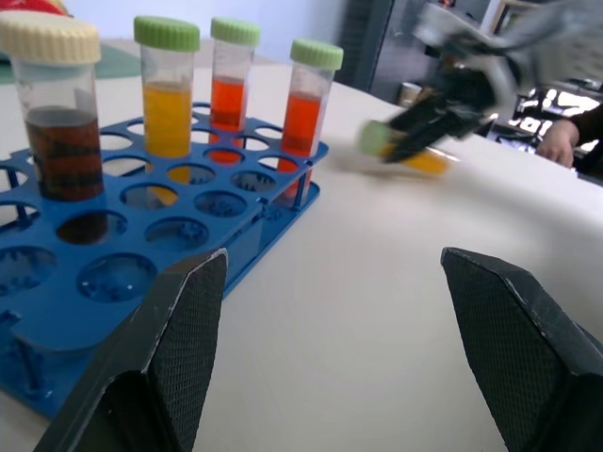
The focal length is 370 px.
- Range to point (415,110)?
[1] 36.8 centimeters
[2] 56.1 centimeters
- [1]
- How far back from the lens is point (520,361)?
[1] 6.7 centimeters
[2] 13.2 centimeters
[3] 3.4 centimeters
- [1]
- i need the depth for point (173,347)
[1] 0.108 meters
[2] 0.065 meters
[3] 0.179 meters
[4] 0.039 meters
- [2]
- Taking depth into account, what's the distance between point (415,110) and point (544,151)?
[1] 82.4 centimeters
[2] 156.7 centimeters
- [1]
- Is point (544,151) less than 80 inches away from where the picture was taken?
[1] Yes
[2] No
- [1]
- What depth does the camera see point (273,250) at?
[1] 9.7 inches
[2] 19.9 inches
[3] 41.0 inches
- [1]
